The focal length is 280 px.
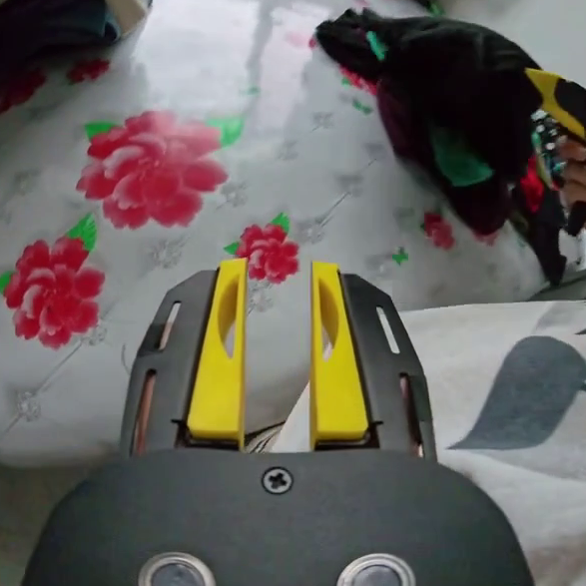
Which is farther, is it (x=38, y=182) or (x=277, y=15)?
(x=277, y=15)

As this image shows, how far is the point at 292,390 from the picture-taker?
37.8 centimetres

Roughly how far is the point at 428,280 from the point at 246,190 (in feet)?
1.249

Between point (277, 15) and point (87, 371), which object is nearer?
point (87, 371)

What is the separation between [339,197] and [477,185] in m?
0.432

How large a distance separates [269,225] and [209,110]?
0.864 ft

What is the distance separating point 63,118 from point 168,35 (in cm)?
35.7

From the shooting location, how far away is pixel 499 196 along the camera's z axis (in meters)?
0.619

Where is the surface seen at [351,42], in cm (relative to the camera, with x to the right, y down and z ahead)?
(18.4, -73.1, 60.5)

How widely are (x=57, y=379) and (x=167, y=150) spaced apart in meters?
0.385

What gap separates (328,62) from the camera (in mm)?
597

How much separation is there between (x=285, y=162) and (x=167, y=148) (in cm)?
20.8

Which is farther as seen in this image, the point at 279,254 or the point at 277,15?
the point at 277,15

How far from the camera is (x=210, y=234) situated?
389 mm

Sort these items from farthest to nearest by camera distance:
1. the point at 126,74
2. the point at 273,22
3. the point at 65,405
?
the point at 273,22 > the point at 126,74 > the point at 65,405

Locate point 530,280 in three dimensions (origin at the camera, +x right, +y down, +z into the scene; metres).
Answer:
(0.724, -0.018, 0.673)

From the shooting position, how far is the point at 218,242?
39.1 centimetres

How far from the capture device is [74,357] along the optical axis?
291 mm

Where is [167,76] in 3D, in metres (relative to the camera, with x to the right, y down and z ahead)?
(-0.260, -0.439, 0.427)

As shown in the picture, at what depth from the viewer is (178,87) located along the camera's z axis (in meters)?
0.429

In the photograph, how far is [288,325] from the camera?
396 millimetres

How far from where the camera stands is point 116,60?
398 mm

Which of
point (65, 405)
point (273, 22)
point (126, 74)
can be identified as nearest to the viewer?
point (65, 405)
